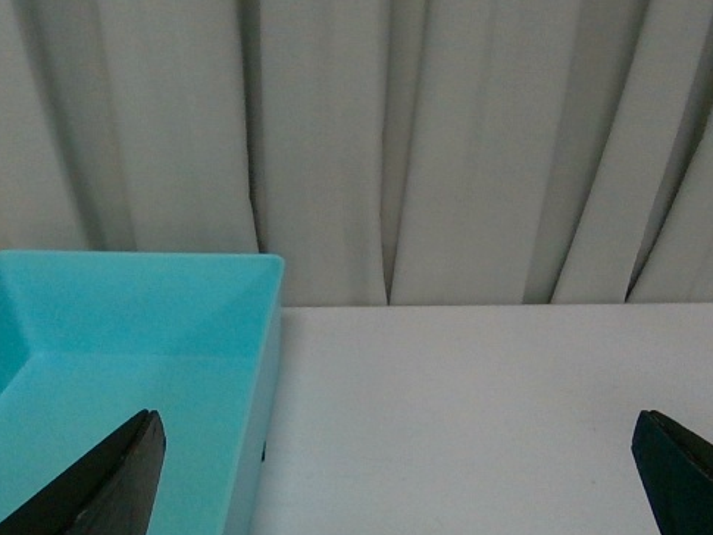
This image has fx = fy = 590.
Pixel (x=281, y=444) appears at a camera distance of 16.7 inches.
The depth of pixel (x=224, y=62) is 17.5 inches.
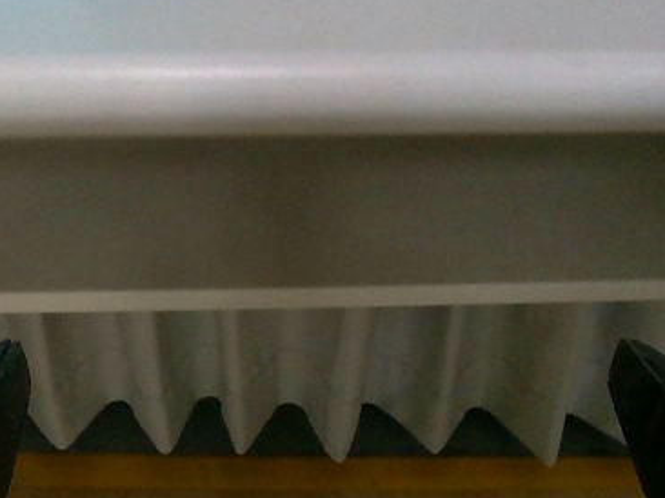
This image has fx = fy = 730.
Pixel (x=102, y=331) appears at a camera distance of 32.4 inches.
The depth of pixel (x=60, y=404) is 33.1 inches.
